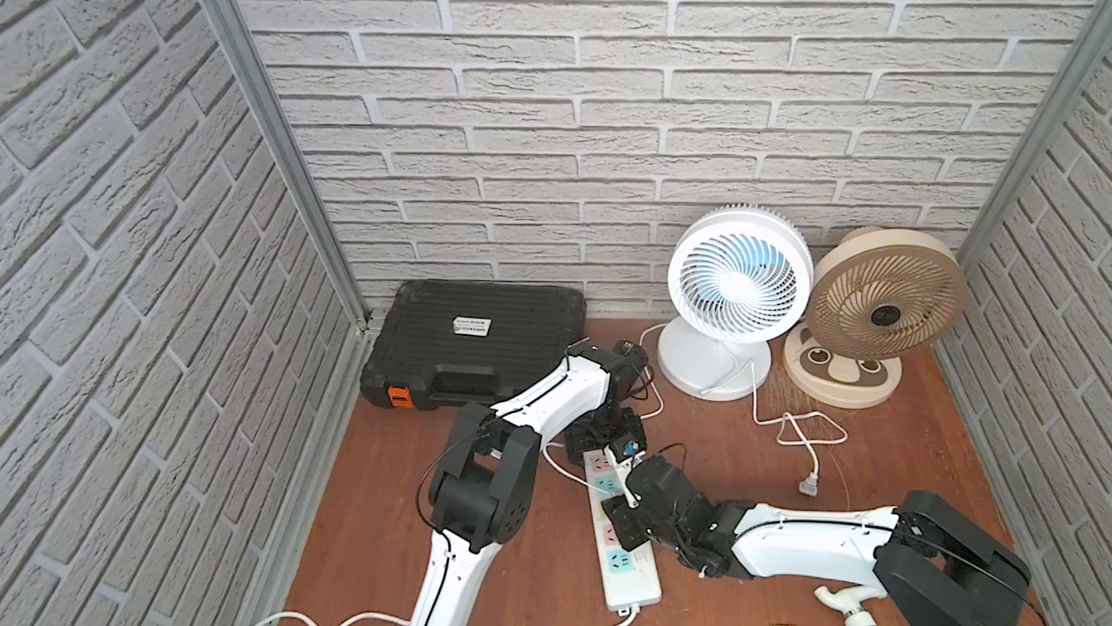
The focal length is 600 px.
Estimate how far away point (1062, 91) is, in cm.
87.8
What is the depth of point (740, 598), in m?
0.875
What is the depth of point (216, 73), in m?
0.822
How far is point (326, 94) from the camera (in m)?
0.918
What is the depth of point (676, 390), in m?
1.107
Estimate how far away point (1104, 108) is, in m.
0.834
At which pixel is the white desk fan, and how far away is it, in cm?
(741, 276), 90.4 cm
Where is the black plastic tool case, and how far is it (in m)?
(439, 345), 1.099 m
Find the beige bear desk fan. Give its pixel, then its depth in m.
(881, 297), 0.918 m
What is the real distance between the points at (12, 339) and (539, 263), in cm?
77.0
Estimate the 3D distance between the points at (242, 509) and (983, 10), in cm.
126.9
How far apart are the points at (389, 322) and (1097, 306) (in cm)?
113.6
